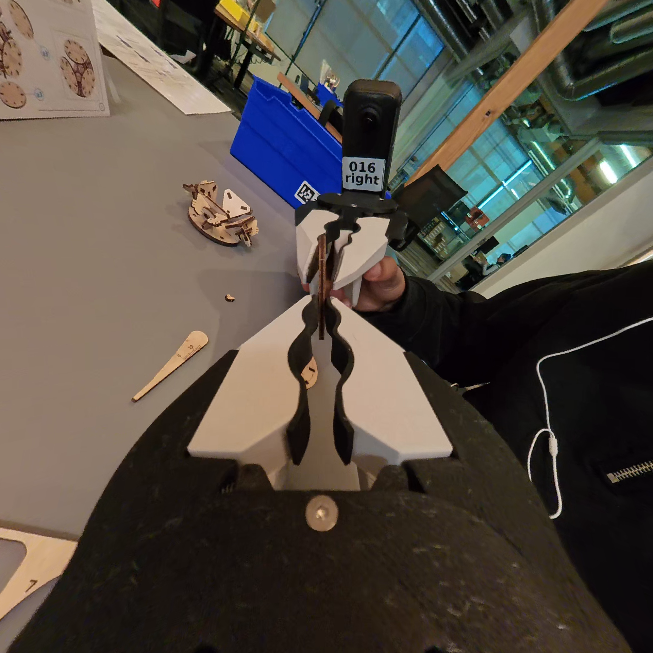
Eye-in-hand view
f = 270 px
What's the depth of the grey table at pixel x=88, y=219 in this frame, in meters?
0.183 meters

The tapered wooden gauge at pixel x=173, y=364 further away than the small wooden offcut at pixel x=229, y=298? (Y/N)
N

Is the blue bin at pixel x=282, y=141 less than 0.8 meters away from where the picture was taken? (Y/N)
Y

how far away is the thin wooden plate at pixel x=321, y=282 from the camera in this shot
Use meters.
0.143 meters

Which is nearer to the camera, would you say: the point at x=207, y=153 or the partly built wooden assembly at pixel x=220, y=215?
the partly built wooden assembly at pixel x=220, y=215

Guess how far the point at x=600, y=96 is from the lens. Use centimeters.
305.4 centimeters

